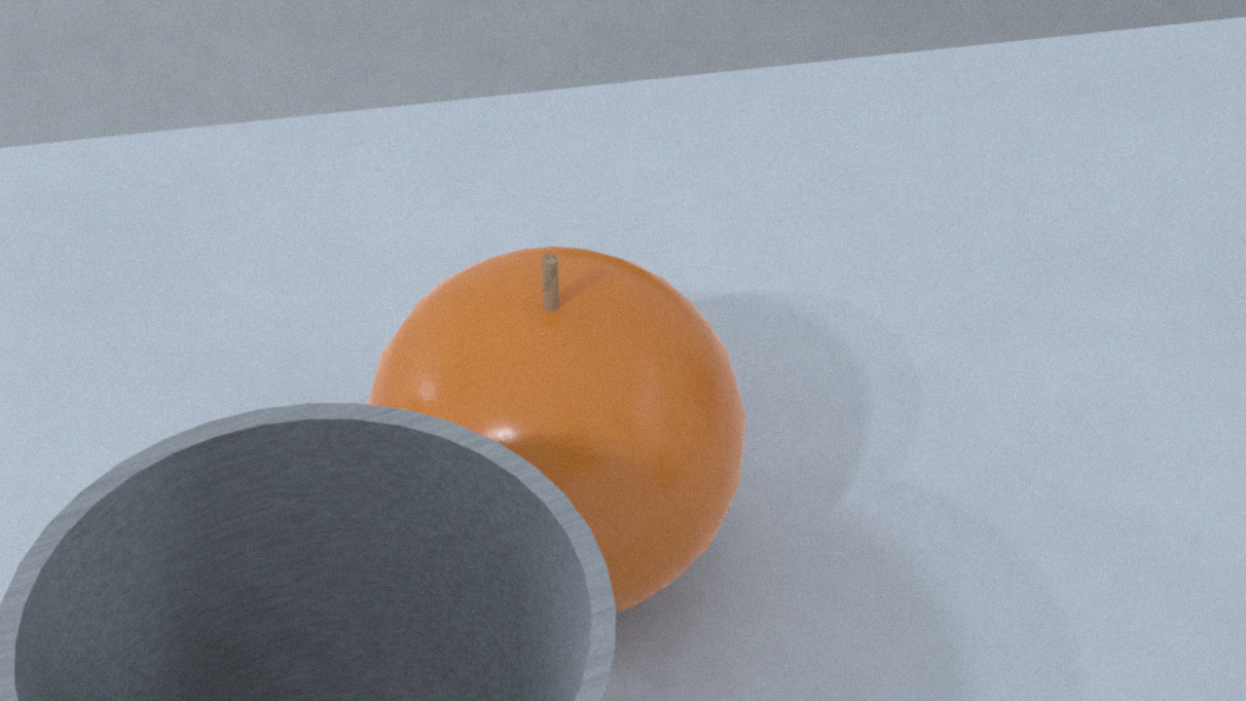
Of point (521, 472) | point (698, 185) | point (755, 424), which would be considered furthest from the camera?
point (698, 185)

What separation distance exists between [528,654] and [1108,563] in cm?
12.9

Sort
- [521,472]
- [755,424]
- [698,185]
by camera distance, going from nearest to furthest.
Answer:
[521,472] < [755,424] < [698,185]

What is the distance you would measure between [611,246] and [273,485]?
0.157 metres

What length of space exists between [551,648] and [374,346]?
0.469 ft

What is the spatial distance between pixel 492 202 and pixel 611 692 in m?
0.124

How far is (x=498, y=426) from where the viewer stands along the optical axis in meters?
0.369

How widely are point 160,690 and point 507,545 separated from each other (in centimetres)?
5.4

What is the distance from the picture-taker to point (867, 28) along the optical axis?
154.4 cm

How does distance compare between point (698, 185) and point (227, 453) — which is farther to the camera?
point (698, 185)

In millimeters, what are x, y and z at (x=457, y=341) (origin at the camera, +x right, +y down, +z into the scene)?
(-26, -1, 377)

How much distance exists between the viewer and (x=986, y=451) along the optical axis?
43.4 cm

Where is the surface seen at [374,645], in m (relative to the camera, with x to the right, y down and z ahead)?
(-0.036, 0.042, 0.347)

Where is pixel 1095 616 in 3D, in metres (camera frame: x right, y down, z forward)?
(0.079, 0.045, 0.407)

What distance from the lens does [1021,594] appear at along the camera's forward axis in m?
0.411

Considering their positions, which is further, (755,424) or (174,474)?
(755,424)

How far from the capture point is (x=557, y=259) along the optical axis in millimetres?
371

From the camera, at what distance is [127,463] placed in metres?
0.317

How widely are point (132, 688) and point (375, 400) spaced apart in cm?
7.4

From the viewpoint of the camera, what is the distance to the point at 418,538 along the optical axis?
13.11 inches

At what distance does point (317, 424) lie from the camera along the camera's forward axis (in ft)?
1.061

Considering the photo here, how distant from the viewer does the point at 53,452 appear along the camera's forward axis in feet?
1.426

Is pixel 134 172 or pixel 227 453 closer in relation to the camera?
pixel 227 453
